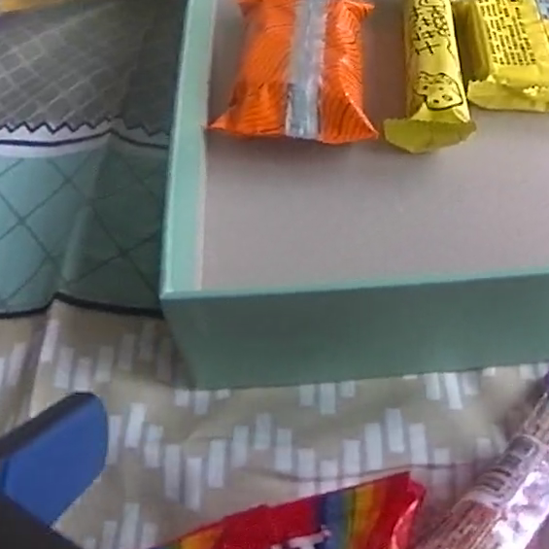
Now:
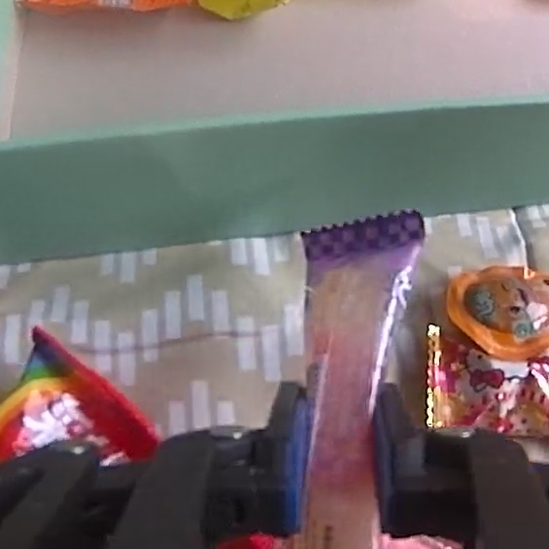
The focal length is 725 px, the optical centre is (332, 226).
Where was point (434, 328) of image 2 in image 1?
out of view
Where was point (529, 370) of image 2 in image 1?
out of view
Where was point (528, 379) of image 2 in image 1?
out of view
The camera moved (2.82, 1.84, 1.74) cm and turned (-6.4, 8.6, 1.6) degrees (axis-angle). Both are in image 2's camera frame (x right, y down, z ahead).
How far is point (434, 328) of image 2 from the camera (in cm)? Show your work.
Same point in image 1: out of view, so can't triangulate
Estimated depth ≈ 21.5 cm
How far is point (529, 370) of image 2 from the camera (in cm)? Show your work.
Same point in image 1: out of view, so can't triangulate
Estimated depth ≈ 20.6 cm
